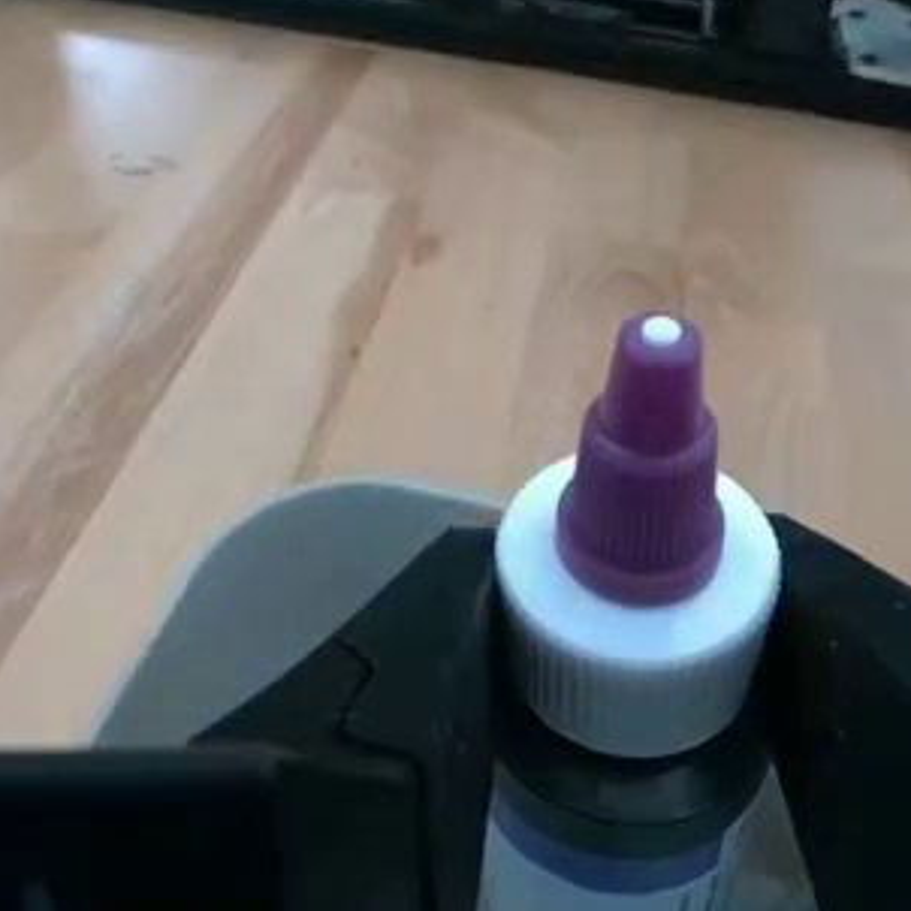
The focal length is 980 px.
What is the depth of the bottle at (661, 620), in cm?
8.4
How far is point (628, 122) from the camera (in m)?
0.41
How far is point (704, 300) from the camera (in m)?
0.32
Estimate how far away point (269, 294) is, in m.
0.30
